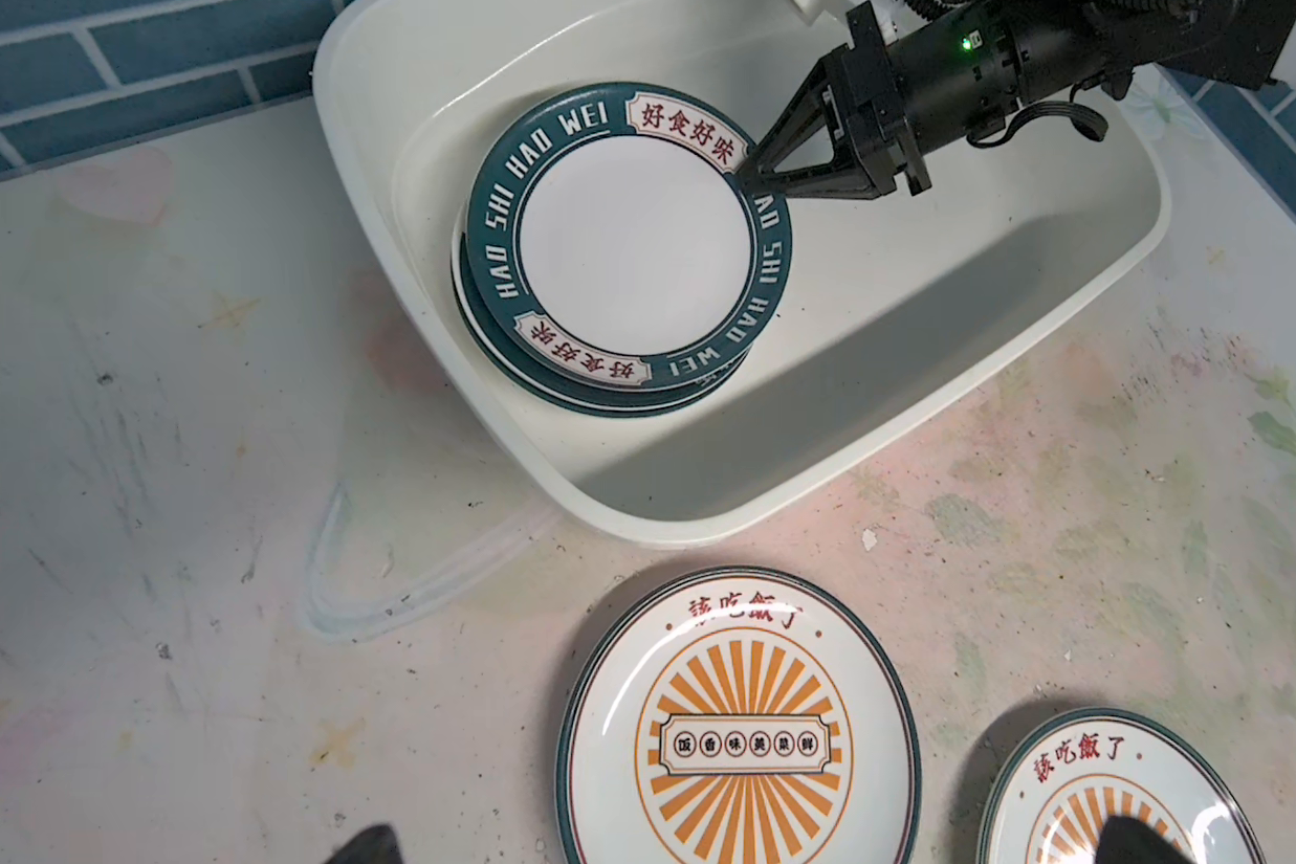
- In the photo, compared with the teal-lettered plate @ <622, 252>, is the lettered plate @ <734, 750> down or up?
- Down.
- Considering the gripper fingers open to 410mm, is the teal-lettered plate @ <622, 252> too wide to fit between them? Write 1 for yes and 0 for no.
- 0
